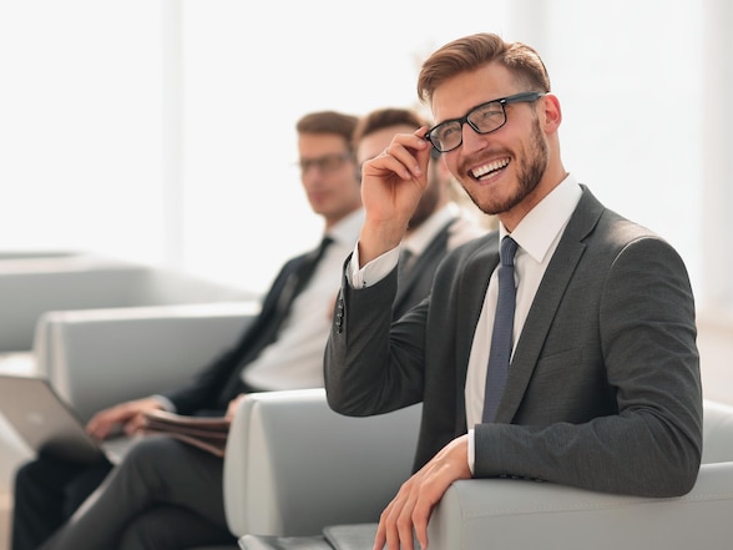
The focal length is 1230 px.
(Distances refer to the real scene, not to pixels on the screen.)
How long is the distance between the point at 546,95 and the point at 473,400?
0.55 metres

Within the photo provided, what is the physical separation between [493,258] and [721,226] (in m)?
2.66

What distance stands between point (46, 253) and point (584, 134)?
3.14m

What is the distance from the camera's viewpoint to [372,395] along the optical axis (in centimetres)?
222

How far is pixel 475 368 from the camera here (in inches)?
85.8

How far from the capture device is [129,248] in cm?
913

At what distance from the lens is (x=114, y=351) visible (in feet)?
13.2

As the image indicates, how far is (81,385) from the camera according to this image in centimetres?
397

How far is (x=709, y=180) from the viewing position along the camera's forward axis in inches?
182

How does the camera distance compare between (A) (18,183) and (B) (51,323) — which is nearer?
(B) (51,323)

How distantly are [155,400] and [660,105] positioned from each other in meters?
2.44

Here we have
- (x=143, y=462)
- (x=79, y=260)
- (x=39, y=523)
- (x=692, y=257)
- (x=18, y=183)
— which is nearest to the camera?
(x=143, y=462)

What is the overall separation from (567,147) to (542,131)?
341 centimetres

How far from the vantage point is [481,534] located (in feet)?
5.54

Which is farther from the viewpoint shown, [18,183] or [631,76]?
[18,183]

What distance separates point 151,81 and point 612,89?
4.73m

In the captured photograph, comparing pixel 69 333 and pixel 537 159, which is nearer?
pixel 537 159

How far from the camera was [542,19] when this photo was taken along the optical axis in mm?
5452

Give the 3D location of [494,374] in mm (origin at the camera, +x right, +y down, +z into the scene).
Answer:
(215, 168, 2065)

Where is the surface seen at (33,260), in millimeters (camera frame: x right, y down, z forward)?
(-1834, -82, 6731)

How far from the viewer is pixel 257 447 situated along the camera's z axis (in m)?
2.49

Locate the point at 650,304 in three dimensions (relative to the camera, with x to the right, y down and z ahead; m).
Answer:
(0.42, 0.04, 1.80)

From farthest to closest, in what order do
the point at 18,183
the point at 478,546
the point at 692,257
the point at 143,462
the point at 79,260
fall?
1. the point at 18,183
2. the point at 79,260
3. the point at 692,257
4. the point at 143,462
5. the point at 478,546
